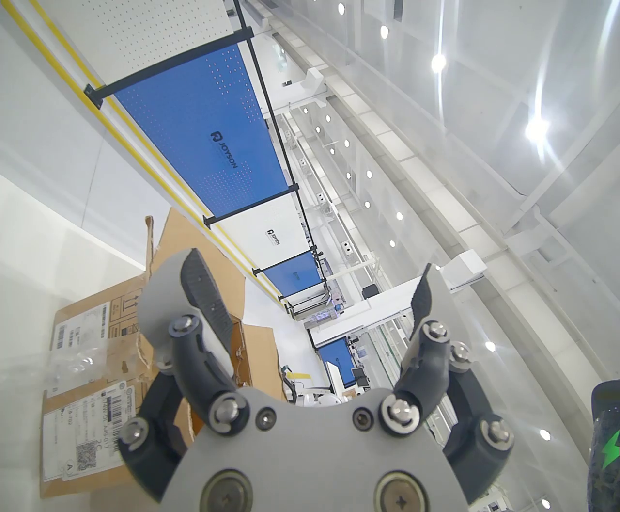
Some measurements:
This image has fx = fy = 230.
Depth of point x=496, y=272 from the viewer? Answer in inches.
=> 174.7in
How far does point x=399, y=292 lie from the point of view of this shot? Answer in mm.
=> 5569mm
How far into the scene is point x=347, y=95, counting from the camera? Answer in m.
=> 6.948m
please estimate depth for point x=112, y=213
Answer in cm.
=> 133.9cm
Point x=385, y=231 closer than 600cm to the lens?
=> no
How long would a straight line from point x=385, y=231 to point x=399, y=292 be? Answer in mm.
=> 2562mm
